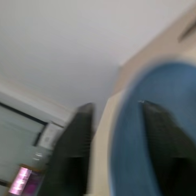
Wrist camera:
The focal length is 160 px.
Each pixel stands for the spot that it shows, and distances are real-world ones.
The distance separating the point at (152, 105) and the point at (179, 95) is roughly 9 centimeters.
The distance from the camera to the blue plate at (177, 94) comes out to 16 centimeters.
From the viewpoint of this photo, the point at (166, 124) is 7 centimeters away.
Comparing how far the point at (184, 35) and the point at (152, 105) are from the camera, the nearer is the point at (152, 105).
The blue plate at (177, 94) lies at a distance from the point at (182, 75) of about 2 centimeters.
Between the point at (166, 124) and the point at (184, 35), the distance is 47 centimeters.
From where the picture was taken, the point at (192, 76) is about 16 centimeters away.
